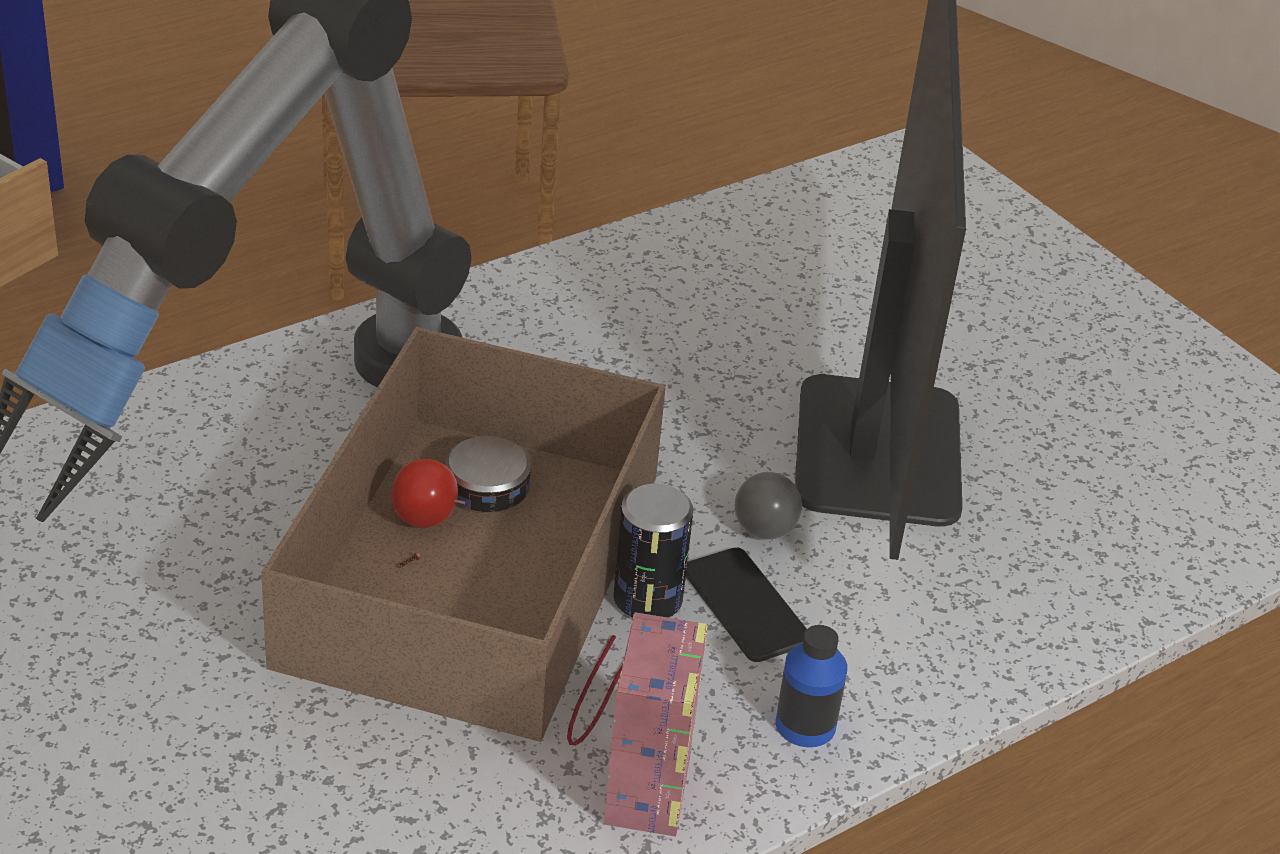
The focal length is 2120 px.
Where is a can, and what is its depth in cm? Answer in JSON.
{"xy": [653, 550], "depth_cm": 193.3}
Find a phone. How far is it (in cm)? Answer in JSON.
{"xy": [746, 604], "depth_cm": 201.2}
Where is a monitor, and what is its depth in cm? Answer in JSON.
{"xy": [901, 331], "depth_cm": 206.6}
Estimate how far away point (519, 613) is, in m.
1.99
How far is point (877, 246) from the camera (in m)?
2.51
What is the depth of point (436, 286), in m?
2.16
